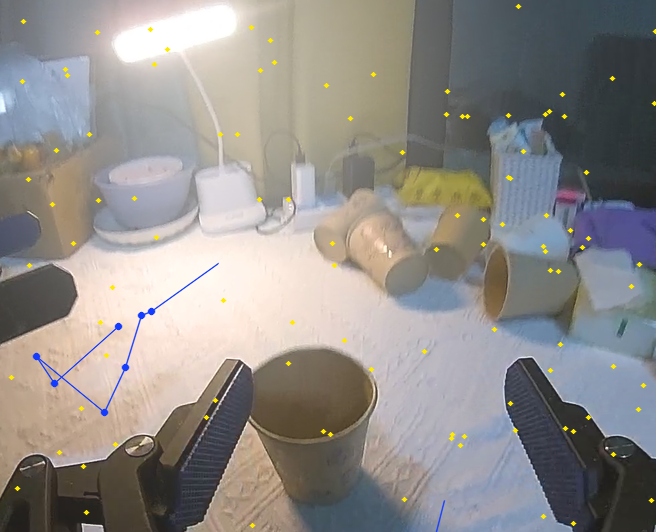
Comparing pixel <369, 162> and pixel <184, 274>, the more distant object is pixel <369, 162>.
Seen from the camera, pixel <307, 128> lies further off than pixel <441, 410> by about 0.31 m.
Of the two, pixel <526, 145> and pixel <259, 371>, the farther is pixel <526, 145>.
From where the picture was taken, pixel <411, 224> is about 0.60 m away.
